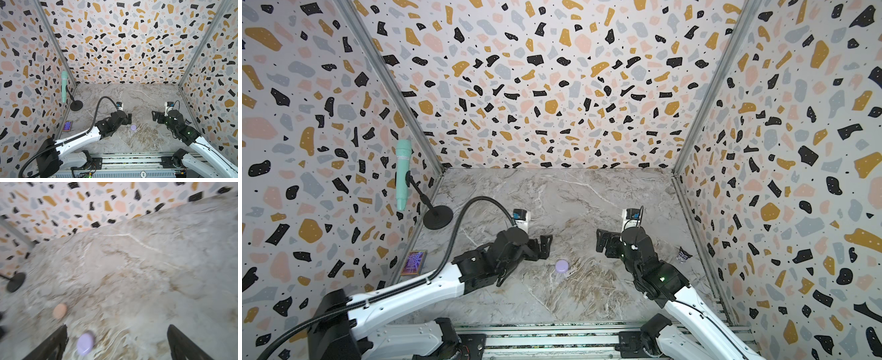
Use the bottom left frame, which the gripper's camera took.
[request] How wide does the lavender case at pixel (85, 343) measure in millimetres?
[reply] 49 mm
